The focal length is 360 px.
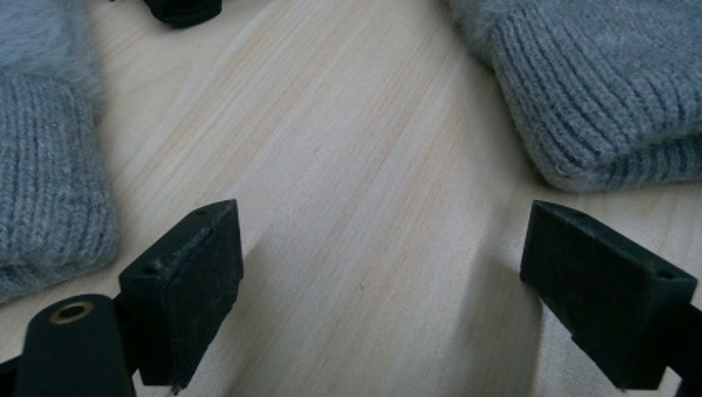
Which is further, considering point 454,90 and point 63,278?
point 454,90

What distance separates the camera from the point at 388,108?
0.14 meters

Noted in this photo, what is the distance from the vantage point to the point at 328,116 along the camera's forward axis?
0.13 m

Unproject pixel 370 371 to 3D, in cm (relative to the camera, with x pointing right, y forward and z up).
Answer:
(0.5, 9.4, -4.5)

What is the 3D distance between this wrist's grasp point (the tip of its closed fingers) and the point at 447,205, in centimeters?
2.3

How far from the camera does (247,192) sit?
118 millimetres

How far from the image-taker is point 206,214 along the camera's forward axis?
0.262ft

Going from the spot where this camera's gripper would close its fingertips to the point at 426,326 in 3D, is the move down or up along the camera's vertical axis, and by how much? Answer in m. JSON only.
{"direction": "down", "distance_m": 0.028}

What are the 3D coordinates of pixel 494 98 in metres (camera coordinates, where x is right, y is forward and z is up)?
(0.056, 0.139, 0.039)

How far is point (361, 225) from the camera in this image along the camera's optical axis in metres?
0.11

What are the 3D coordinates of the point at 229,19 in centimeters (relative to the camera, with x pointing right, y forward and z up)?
(-5.4, 15.8, 8.0)

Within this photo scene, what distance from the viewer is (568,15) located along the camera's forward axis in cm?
12.1

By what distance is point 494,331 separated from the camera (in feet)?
0.33

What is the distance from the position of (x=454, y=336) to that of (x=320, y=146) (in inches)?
2.94

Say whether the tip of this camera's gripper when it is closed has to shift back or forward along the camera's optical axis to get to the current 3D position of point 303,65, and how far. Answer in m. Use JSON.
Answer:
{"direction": "forward", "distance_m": 0.032}

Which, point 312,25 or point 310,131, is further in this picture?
point 312,25

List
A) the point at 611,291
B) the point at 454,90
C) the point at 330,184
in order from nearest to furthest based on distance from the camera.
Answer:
the point at 611,291
the point at 330,184
the point at 454,90

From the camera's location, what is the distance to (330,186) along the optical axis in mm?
120

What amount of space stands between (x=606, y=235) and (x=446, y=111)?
0.08 metres

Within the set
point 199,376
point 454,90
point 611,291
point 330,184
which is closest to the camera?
point 611,291

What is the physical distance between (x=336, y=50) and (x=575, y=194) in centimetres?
10.6

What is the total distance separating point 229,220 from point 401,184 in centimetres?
6.0

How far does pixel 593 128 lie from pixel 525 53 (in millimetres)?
36

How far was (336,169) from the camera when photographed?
4.84 inches

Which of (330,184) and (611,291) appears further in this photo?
(330,184)

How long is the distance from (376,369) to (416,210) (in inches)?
1.92

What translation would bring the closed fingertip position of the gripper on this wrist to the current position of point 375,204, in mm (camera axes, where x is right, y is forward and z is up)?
(-2, 4, 6)
